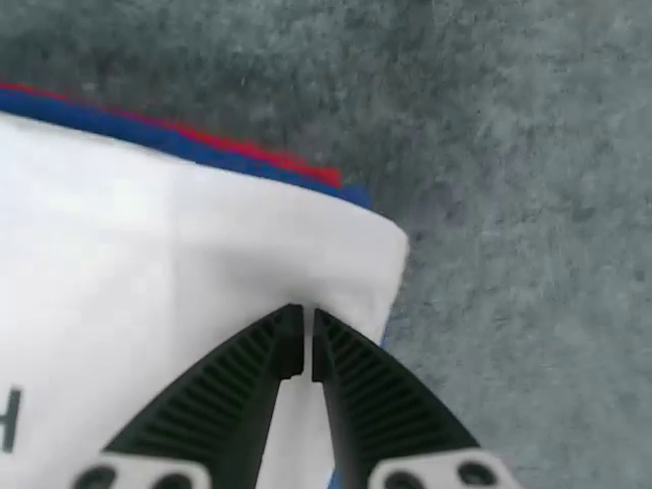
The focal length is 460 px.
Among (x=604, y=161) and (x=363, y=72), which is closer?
(x=363, y=72)

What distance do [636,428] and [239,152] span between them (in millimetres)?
236

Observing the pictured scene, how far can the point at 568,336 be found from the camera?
0.214 metres

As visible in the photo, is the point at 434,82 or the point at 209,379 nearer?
the point at 209,379

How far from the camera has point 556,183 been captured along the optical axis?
20.1cm

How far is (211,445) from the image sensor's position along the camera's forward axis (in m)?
0.083

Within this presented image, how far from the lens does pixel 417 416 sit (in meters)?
0.090

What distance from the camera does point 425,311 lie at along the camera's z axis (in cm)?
19.4

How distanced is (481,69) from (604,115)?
64 millimetres

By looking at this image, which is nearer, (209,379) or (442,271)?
(209,379)

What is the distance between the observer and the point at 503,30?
0.607 feet

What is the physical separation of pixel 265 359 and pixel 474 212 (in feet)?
0.393

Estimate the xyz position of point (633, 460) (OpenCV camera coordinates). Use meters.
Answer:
(0.152, 0.111, 0.235)

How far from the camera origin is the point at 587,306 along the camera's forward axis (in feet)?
0.703

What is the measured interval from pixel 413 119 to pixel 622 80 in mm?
102

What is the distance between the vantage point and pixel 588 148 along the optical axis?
20.3cm

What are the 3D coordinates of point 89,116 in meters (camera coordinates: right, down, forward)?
(-0.075, -0.039, 0.141)

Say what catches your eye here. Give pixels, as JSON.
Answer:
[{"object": "white shirt", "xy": [154, 305]}]
